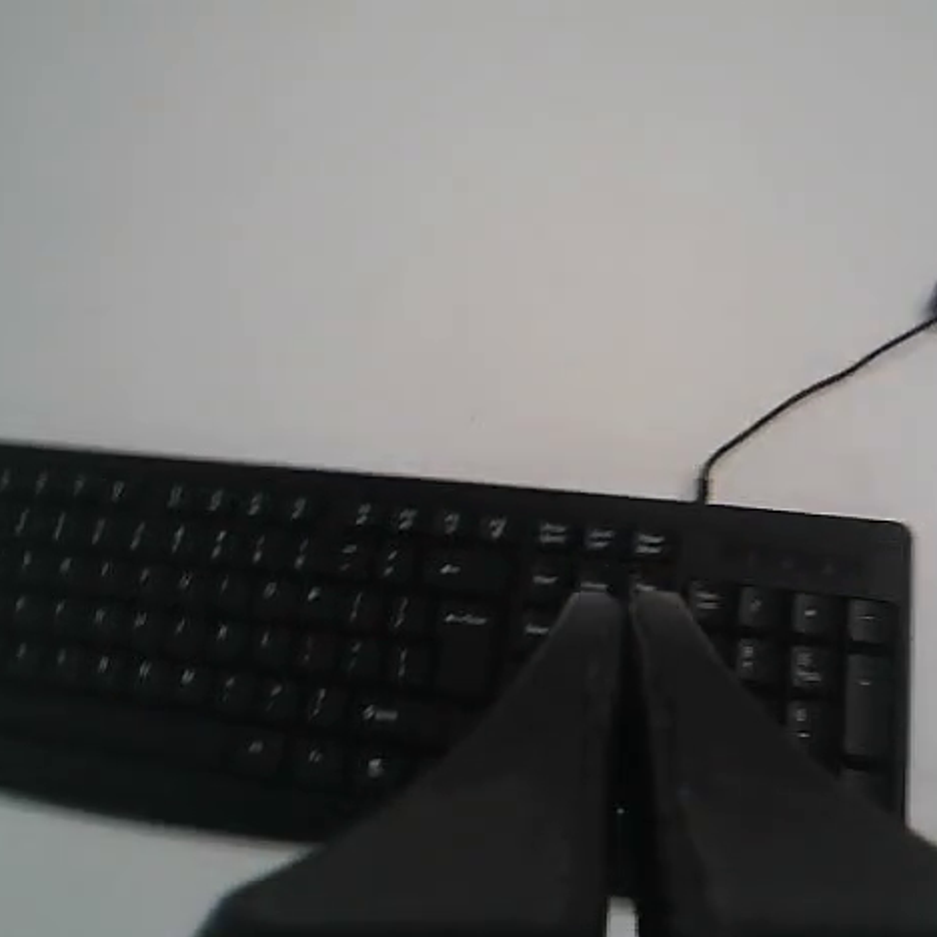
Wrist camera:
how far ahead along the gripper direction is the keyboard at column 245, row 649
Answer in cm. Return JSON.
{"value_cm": 24}
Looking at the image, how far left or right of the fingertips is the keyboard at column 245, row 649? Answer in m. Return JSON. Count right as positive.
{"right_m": -0.14}
